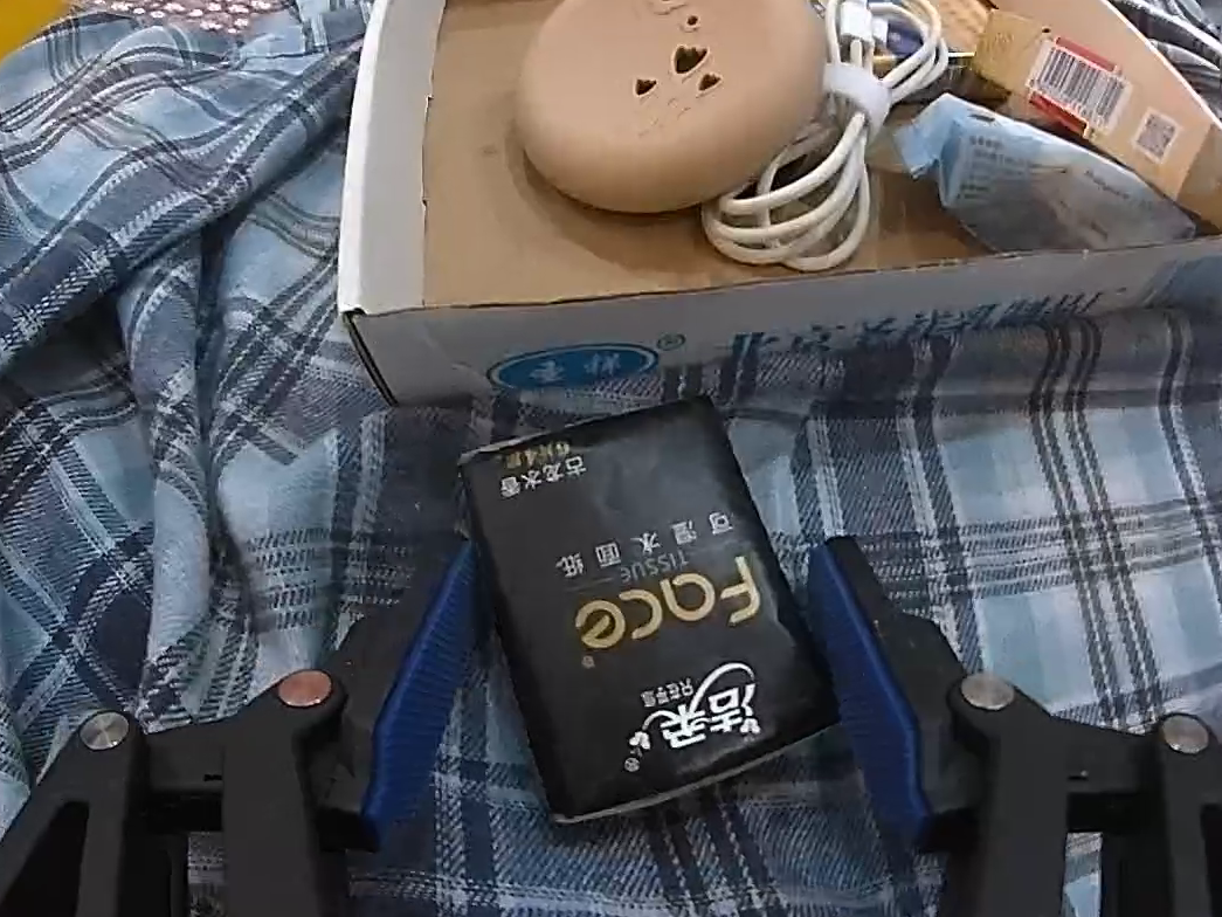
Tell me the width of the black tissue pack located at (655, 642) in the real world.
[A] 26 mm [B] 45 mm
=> B
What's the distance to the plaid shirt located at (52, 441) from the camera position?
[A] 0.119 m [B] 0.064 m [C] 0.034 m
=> A
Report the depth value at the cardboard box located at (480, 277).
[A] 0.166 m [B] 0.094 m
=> A
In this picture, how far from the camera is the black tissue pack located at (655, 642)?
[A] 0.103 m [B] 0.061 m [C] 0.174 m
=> A
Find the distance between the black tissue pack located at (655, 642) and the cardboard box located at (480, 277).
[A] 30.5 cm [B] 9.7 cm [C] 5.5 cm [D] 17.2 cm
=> B
